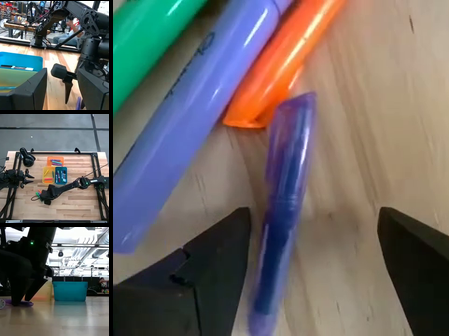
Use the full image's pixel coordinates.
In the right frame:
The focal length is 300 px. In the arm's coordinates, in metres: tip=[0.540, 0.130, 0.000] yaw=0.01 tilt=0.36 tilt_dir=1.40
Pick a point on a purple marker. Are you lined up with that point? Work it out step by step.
Purple marker: pixel (282, 200)
Where the gripper would land: (313, 220)
Gap right in the picture ≈ -0.012 m
Gap up in the picture ≈ 0.009 m
Picture right, in the arm's axes = (cos(yaw), sin(yaw)) = (cos(0.01), sin(0.01)) = (1.000, 0.010)
Picture up, in the arm's axes = (-sin(yaw), cos(yaw)) = (-0.010, 1.000)
Move = gap right × picture right + gap up × picture up = -0.012 × (1.000, 0.010) + 0.009 × (-0.010, 1.000) = (-0.012, 0.009) m
Goal = tip + move = (0.540, 0.130) + (-0.012, 0.009) = (0.528, 0.139) m
Distance to move = √((-0.012)² + 0.009²) = 0.015 m
Lined up (within 0.02 m)? 0.015 < 0.02, so yes
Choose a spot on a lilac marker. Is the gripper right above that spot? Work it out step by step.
Lilac marker: pixel (186, 122)
Where the gripper would land: (313, 220)
Gap right in the picture ≈ -0.040 m
Gap up in the picture ≈ 0.031 m
Picture right, in the arm's axes = (cos(yaw), sin(yaw)) = (cos(0.01), sin(0.01)) = (1.000, 0.010)
Picture up, in the arm's axes = (-sin(yaw), cos(yaw)) = (-0.010, 1.000)
Move = gap right × picture right + gap up × picture up = -0.040 × (1.000, 0.010) + 0.031 × (-0.010, 1.000) = (-0.040, 0.031) m
Goal = tip + move = (0.540, 0.130) + (-0.040, 0.031) = (0.500, 0.161) m
Distance to move = √((-0.040)² + 0.031²) = 0.051 m
Lined up (within 0.02 m)? 0.051 ≥ 0.02, so no
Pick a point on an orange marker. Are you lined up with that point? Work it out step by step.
Orange marker: pixel (284, 60)
Where the gripper would land: (313, 220)
Gap right in the picture ≈ -0.011 m
Gap up in the picture ≈ 0.053 m
Picture right, in the arm's axes = (cos(yaw), sin(yaw)) = (cos(0.01), sin(0.01)) = (1.000, 0.010)
Picture up, in the arm's axes = (-sin(yaw), cos(yaw)) = (-0.010, 1.000)
Move = gap right × picture right + gap up × picture up = -0.011 × (1.000, 0.010) + 0.053 × (-0.010, 1.000) = (-0.012, 0.053) m
Goal = tip + move = (0.540, 0.130) + (-0.012, 0.053) = (0.528, 0.183) m
Distance to move = √((-0.012)² + 0.053²) = 0.054 m
Lined up (within 0.02 m)? 0.054 ≥ 0.02, so no
